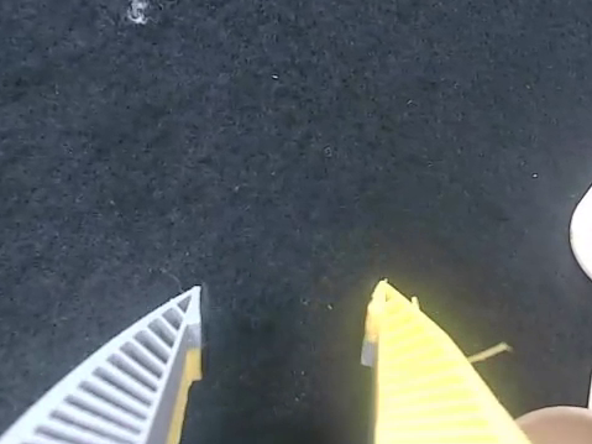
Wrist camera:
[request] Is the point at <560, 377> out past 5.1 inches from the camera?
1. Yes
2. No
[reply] 1.
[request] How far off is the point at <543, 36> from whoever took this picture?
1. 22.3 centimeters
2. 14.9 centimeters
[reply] 1.
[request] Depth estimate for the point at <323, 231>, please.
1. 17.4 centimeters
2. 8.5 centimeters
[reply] 1.
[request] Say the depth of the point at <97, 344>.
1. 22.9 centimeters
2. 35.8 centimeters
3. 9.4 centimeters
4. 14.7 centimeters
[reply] 4.
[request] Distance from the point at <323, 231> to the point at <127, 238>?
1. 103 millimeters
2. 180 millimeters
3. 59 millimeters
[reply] 3.
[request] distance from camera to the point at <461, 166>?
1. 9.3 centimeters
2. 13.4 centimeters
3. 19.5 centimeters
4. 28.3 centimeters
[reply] 3.
